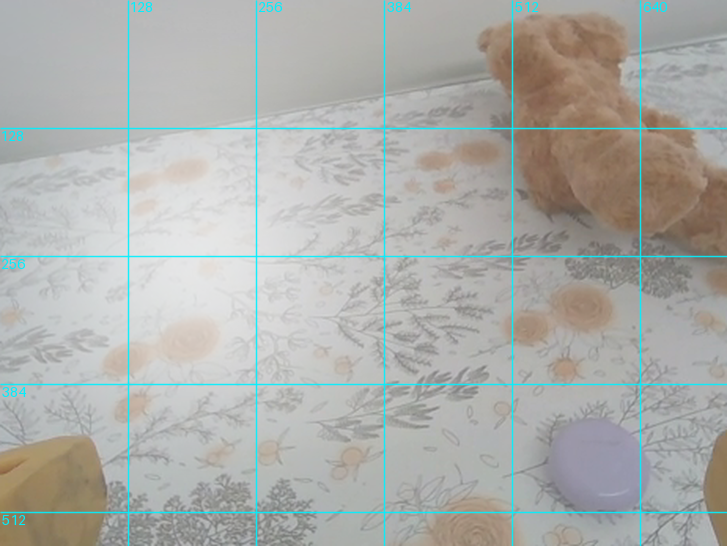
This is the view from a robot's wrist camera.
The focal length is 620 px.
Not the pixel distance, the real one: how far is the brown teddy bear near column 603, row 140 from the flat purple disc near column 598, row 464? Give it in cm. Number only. 19.6
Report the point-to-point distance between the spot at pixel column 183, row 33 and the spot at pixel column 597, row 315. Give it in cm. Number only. 47.1
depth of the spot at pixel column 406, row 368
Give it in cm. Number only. 38.7
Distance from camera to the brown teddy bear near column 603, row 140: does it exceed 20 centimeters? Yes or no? Yes
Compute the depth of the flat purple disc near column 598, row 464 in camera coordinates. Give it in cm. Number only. 31.2
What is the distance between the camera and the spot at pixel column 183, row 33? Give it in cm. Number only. 60.6
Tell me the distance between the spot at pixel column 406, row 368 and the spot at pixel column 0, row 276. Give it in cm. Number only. 32.3
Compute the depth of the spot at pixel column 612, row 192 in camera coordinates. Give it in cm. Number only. 35.9
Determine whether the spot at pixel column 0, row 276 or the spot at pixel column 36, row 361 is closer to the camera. spot at pixel column 36, row 361
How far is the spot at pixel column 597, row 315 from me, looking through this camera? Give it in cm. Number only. 40.3
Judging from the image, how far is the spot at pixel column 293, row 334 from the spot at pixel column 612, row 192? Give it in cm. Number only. 22.0
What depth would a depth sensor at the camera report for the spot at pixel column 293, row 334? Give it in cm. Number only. 41.5
